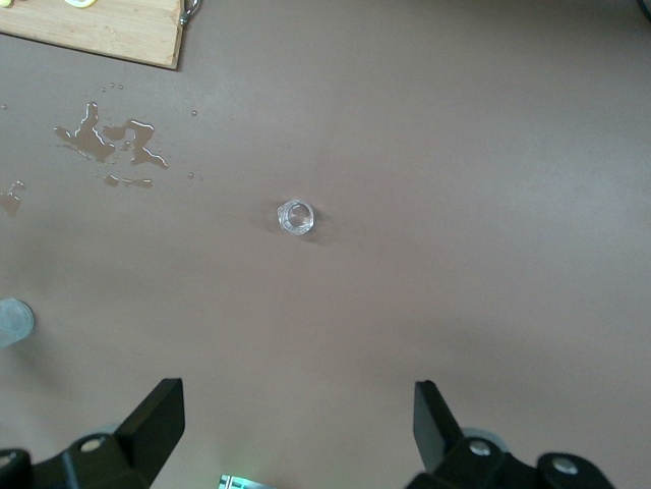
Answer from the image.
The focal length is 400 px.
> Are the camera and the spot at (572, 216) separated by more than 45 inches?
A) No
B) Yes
A)
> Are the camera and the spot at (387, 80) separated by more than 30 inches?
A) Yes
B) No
B)
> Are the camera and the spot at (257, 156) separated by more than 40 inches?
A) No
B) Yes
A)
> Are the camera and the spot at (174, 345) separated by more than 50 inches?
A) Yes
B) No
B)
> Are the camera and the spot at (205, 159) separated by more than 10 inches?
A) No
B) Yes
B)
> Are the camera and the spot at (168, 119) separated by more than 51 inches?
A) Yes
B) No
B)
